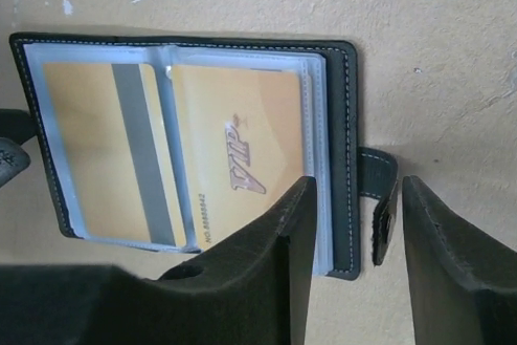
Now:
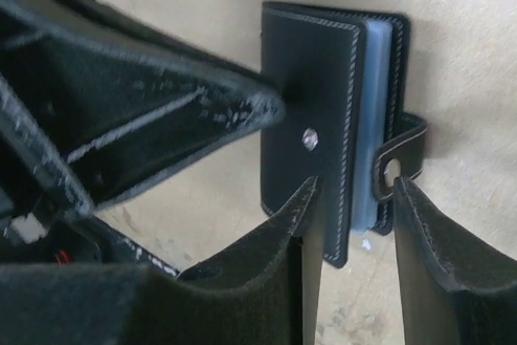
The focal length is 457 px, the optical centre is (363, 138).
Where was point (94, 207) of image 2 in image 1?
moved
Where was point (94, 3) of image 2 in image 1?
out of view
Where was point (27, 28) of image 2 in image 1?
out of view
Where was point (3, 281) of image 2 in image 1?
on the gripper
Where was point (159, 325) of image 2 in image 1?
on the gripper
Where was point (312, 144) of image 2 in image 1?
moved
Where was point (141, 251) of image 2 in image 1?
out of view
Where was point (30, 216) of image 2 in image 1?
out of view
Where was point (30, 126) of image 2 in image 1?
out of view
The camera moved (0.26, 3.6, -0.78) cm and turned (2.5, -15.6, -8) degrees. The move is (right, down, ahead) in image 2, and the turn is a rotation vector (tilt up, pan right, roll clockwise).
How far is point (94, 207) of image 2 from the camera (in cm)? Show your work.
Same point in image 1: it moved, so can't triangulate
Depth by eye ~ 16.1 cm
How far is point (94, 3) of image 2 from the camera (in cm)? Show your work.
Same point in image 1: out of view, so can't triangulate
Depth by eye ~ 16.5 cm
